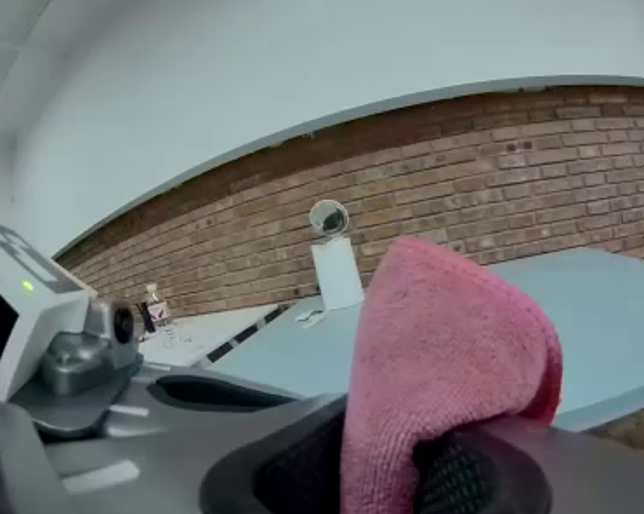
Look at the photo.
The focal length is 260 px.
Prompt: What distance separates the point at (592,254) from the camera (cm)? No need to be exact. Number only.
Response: 59

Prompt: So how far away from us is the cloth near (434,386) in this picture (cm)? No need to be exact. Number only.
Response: 7

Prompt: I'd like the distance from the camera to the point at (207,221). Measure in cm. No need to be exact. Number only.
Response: 128

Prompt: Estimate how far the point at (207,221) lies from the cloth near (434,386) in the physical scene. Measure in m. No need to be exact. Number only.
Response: 1.37

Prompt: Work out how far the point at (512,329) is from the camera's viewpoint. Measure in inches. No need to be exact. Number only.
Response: 3

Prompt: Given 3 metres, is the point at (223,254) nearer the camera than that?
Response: Yes

